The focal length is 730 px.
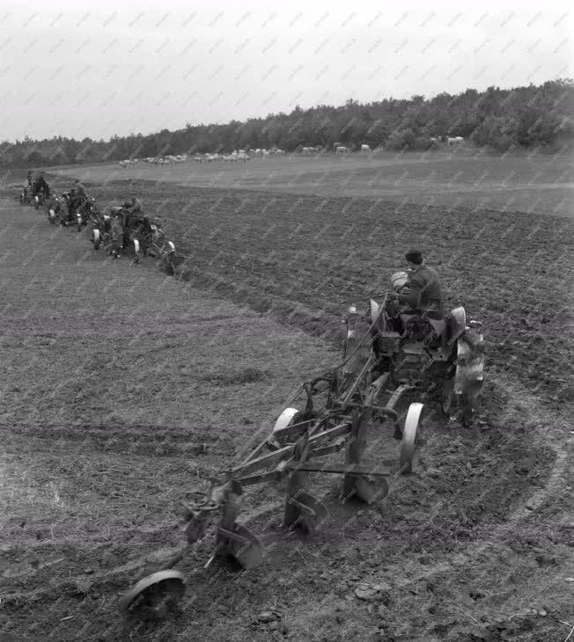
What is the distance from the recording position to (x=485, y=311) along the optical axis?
11523 millimetres

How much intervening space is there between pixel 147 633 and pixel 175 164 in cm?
6836

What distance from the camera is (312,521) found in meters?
5.59

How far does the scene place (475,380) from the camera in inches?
292

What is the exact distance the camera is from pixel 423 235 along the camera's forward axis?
1972cm

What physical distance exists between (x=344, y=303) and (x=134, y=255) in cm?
713

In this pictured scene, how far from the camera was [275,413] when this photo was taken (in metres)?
7.68

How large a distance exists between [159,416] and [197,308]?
5.11m

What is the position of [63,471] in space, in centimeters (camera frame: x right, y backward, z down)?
(-208, -676, 140)

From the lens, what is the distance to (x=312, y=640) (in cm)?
450

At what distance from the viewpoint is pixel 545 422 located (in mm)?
7594

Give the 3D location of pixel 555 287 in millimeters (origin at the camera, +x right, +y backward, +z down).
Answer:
(4792, -12992, -606)

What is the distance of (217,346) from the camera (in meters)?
10.6

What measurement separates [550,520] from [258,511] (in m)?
2.34

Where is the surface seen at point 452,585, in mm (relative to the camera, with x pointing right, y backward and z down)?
(1133, -4988, 1816)

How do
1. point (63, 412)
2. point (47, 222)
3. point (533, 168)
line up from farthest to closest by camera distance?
point (533, 168) → point (47, 222) → point (63, 412)

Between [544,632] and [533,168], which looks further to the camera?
[533,168]

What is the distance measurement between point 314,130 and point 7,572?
233ft

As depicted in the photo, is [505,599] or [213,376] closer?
[505,599]

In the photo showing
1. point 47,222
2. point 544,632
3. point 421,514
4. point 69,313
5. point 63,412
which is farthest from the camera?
point 47,222

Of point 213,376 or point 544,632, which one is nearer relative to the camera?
point 544,632

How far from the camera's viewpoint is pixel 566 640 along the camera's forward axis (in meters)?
4.43

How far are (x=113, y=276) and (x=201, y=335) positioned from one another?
5472 mm
